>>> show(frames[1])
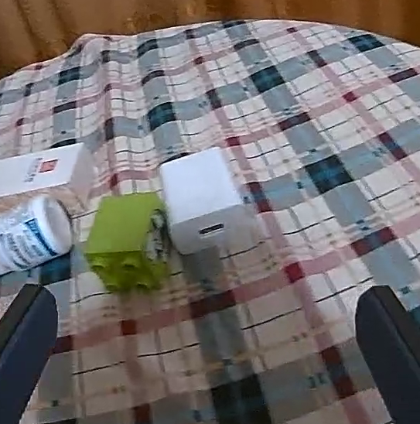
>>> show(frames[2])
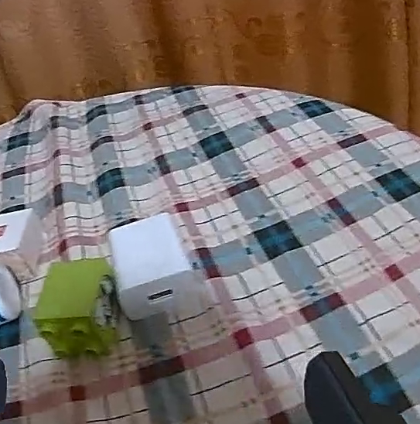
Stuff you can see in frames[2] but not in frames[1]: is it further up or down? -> Up.
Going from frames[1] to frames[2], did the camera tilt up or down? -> Up.
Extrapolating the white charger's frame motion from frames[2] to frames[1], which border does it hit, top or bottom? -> Top.
